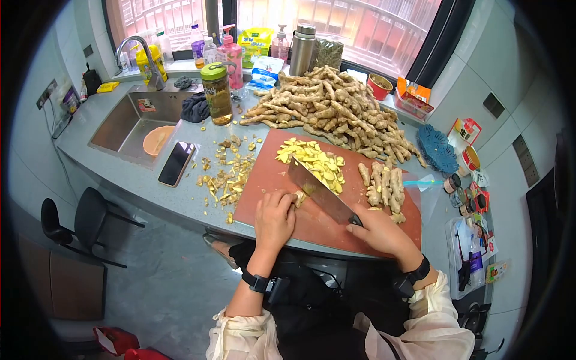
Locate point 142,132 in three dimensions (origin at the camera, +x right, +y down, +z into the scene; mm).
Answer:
(-855, -251, 800)

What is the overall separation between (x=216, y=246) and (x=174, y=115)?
0.72 meters

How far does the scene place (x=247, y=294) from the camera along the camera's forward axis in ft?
1.02

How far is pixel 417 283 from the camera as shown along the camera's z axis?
260 millimetres

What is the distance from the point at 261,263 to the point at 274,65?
702 mm

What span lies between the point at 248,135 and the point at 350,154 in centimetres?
32.1

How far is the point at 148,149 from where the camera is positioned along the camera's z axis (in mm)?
685

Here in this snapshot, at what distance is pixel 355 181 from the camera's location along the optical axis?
495 millimetres

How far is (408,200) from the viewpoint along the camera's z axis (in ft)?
1.58

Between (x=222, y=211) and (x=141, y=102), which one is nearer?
(x=222, y=211)

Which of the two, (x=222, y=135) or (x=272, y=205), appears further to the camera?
(x=222, y=135)

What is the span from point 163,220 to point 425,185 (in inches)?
61.61

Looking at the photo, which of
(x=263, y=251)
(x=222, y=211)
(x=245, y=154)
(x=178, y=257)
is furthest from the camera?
(x=178, y=257)

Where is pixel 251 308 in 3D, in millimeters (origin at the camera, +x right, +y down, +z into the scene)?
(-75, 269, 297)

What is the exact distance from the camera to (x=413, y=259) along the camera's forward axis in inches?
10.46

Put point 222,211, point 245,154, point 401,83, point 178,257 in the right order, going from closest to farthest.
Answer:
point 222,211 → point 245,154 → point 401,83 → point 178,257

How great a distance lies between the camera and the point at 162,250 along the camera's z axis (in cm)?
103.4

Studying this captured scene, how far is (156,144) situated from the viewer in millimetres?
705

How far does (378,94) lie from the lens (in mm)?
656

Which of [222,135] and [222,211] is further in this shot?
[222,135]

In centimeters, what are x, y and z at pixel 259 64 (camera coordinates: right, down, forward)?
(-12.3, -46.3, 65.3)

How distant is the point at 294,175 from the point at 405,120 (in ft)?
2.05

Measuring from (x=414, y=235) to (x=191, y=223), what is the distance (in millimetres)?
1267
